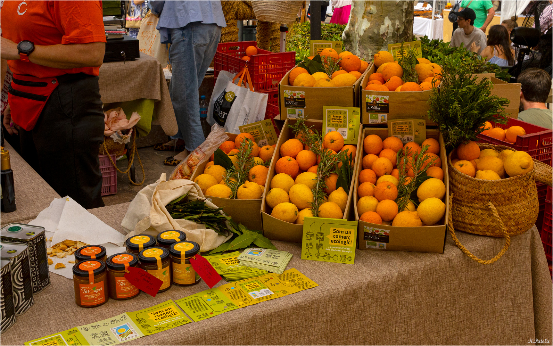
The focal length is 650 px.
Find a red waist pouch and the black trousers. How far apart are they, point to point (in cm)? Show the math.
Red waist pouch: at (28, 98), depth ≈ 264.2 cm
Black trousers: at (69, 140), depth ≈ 275.0 cm
Difference in the image plane ≈ 20.9 cm
Depth difference = 275.0 − 264.2 = 10.8 cm
Straight-line distance = √(difference in the image plane² + depth difference²) = √(20.9² + 10.8²) = 23.5 cm
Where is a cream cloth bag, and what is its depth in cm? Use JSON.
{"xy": [161, 219], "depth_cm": 208.7}
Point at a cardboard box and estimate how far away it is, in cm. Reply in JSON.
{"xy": [403, 234], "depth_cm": 207.1}
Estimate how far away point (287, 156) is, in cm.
232.3
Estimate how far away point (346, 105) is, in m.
2.453
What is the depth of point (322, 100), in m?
2.461
